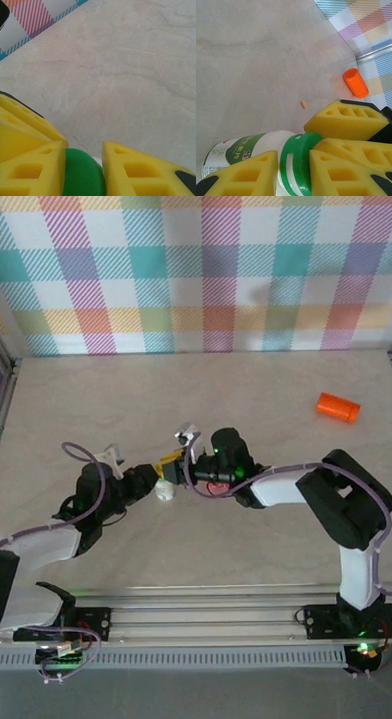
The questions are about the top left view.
lateral and vertical gripper move to the green cap at (81, 179)	Left: 0.1 centimeters; down: 0.4 centimeters
